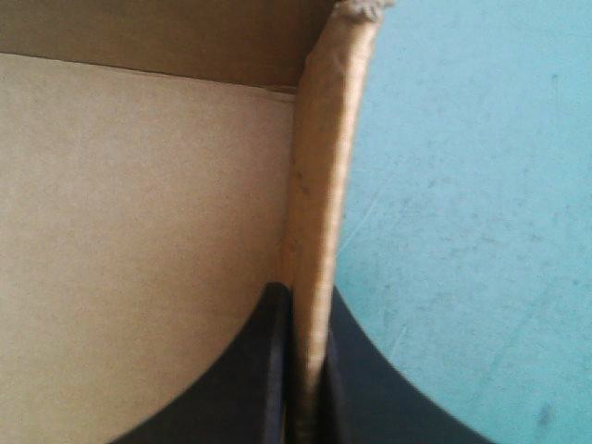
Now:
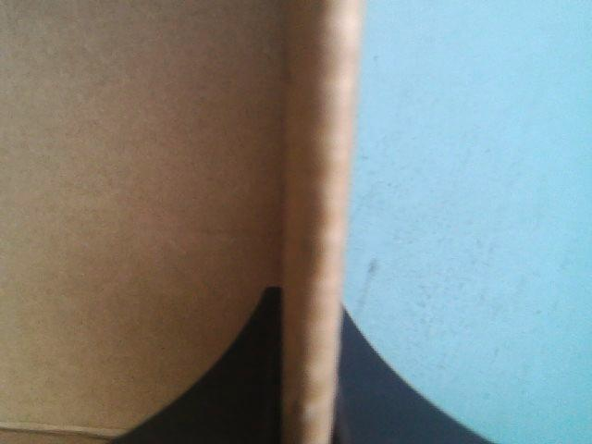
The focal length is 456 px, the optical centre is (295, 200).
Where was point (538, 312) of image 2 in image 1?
out of view
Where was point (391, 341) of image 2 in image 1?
out of view
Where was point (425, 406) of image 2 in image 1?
on the gripper
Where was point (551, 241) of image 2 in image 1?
out of view
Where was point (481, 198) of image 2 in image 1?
out of view
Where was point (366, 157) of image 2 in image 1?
[579, 213]
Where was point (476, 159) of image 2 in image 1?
out of view
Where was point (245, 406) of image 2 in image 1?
on the gripper
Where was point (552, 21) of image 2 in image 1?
out of view
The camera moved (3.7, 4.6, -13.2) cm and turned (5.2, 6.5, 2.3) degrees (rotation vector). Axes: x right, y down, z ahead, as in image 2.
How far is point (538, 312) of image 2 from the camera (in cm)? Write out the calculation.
In image 1: out of view, so can't triangulate
Estimated depth ≈ 33.3 cm
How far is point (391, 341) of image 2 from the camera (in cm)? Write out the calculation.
In image 1: out of view, so can't triangulate
Estimated depth ≈ 31.4 cm
